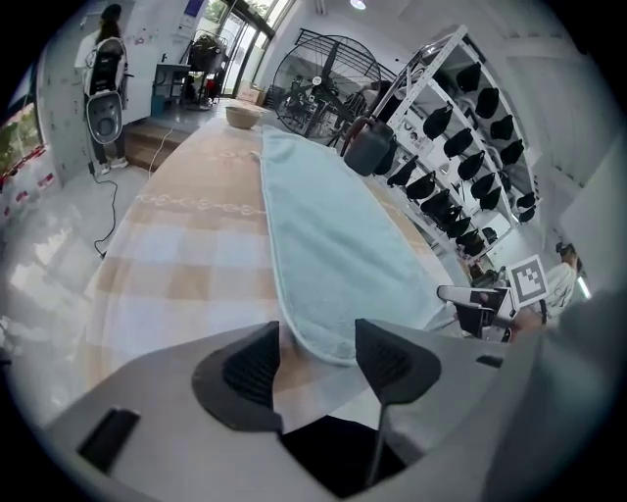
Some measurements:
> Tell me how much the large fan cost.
I can't tell the fan's price from the photo.
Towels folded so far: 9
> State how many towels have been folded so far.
9 towels
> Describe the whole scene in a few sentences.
A gripper with two black fingertips reaches over a table covered with a beige and white checked cloth, where a long light blue towel is laid out. Beyond the table are a large fan, a bowl, and a white rack holding many dark items. A person stands at the far left, and part of another gripper-like device with a square black-and-white marker is visible at the right.
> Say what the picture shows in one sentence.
It is a fisheye view from a gripper over a table with a light blue towel on a checked tablecloth, in a bright room with a large fan and a rack of dark items.
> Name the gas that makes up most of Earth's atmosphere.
Nitrogen
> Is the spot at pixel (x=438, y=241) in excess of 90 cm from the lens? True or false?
true
